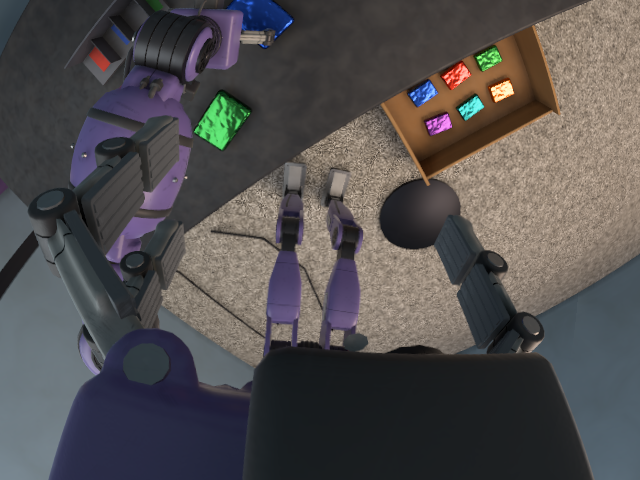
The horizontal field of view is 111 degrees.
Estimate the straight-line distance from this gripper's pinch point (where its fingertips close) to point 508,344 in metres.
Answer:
0.100

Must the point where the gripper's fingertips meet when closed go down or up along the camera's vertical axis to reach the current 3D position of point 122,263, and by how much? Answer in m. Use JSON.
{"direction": "down", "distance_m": 0.024}

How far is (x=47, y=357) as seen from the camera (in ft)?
3.982

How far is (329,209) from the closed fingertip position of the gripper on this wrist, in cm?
117.3

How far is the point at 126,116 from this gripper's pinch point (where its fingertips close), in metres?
0.208

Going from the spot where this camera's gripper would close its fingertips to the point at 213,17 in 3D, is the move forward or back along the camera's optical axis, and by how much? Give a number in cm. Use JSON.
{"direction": "forward", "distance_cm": 17.4}

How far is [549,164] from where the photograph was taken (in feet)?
4.741

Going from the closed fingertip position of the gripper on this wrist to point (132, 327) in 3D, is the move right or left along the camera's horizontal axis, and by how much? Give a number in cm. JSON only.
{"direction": "left", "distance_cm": 3.3}

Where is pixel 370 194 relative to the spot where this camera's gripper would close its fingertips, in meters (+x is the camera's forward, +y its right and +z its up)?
(1.423, 0.246, 0.205)

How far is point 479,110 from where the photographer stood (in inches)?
49.40

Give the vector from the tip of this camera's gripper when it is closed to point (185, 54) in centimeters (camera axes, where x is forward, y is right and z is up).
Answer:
(10.3, -12.3, 15.8)

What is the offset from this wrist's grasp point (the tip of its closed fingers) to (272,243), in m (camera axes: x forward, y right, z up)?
(1.607, -0.252, -0.033)

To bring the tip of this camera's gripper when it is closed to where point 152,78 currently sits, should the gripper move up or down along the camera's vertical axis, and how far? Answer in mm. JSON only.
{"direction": "up", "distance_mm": 139}

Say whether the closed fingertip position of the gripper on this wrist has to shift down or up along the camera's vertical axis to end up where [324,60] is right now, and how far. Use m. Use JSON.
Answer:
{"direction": "up", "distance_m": 0.319}

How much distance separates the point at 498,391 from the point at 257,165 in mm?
706

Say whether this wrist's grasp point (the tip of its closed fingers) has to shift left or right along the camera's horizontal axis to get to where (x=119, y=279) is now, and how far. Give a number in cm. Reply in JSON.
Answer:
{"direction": "left", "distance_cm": 3.8}

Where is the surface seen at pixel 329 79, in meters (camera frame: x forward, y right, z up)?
(0.578, 0.018, 0.304)

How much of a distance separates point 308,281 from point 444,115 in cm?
118.7

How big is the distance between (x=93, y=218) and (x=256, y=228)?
1.644 m

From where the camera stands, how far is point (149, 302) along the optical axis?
122 millimetres
